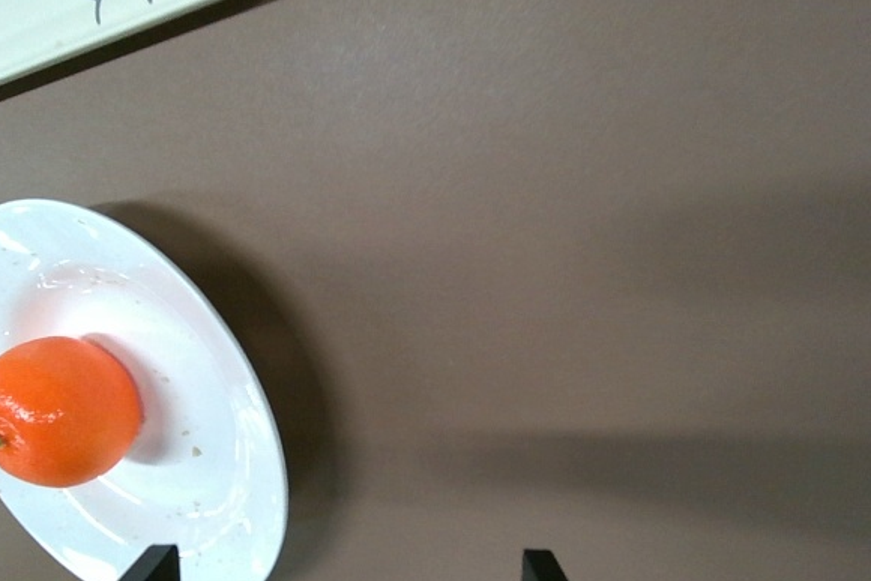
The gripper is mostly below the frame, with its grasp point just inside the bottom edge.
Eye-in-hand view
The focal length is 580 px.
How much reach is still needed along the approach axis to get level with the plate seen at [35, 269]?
128mm
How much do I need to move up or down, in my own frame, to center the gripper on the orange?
18mm up
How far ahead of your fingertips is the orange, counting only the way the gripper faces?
105mm
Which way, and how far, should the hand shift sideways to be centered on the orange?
143mm left
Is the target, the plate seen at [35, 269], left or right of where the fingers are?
Left
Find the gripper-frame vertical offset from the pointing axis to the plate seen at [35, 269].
85mm up
